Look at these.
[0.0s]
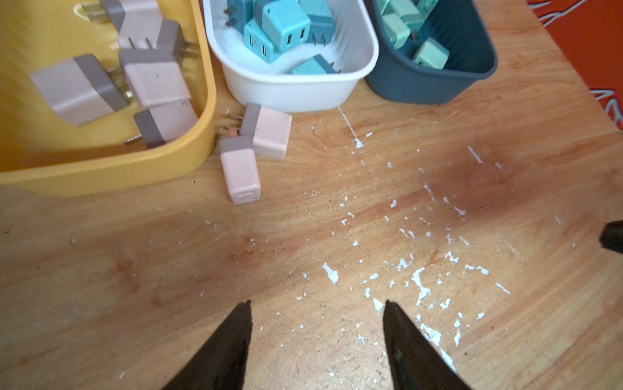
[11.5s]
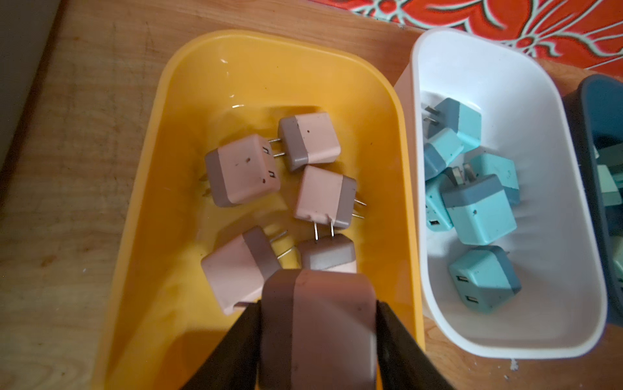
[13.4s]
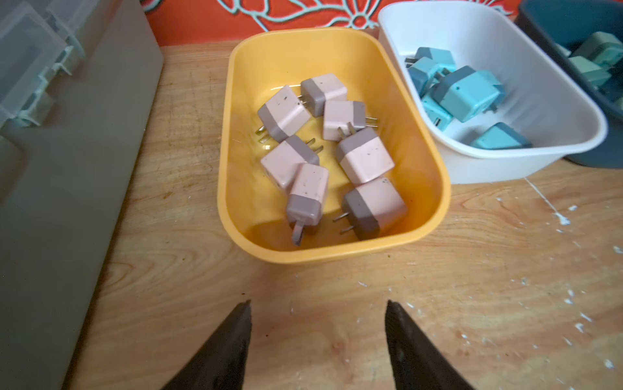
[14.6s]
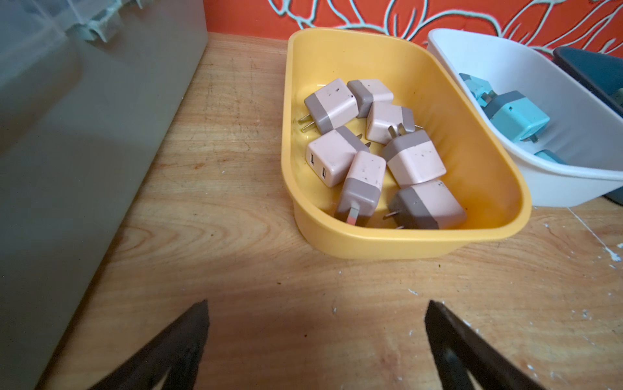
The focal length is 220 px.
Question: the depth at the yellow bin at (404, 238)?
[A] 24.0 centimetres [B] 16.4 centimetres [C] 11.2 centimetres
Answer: C

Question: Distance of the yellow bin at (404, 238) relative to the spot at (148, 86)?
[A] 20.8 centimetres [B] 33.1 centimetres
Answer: A

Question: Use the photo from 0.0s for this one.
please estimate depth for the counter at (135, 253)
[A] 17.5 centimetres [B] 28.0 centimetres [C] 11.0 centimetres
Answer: A

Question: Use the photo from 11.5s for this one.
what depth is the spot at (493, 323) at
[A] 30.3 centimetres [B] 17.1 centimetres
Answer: B

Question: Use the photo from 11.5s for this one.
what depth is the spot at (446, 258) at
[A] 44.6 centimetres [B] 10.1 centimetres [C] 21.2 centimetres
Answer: C

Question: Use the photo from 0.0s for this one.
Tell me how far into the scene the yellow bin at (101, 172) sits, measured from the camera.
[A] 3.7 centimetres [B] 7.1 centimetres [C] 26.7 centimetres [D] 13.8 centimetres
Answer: D

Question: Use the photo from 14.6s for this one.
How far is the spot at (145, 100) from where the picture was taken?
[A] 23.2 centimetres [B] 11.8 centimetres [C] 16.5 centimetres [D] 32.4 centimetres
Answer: C

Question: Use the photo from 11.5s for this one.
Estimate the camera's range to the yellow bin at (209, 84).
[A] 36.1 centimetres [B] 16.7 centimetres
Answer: B

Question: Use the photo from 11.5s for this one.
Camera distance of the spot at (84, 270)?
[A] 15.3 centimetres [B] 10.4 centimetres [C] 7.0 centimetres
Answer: A

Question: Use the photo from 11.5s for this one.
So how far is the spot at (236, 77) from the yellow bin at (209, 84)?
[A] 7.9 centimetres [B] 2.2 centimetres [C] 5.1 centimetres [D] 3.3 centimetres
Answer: B

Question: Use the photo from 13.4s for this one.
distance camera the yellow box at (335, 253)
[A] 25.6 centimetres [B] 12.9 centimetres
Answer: B

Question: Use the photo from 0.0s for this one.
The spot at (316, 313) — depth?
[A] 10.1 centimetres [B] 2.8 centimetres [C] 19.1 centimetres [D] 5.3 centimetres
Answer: C

